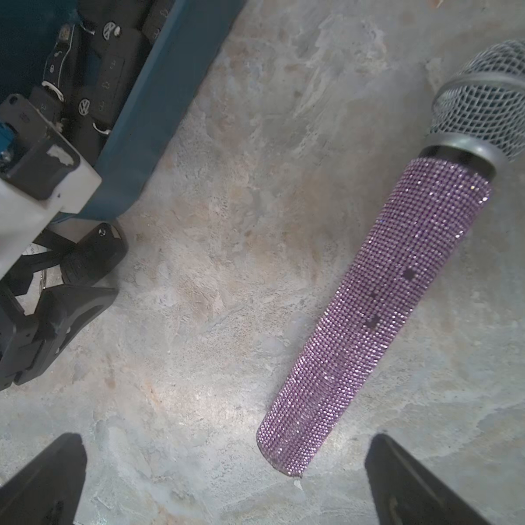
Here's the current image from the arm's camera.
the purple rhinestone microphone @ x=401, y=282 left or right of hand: Right.
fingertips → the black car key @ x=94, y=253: 19.9 centimeters.
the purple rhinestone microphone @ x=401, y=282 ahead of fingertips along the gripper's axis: 7.3 centimeters.
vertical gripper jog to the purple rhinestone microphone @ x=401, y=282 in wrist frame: Up 1.6 centimeters.
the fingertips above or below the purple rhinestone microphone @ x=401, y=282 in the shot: Below.
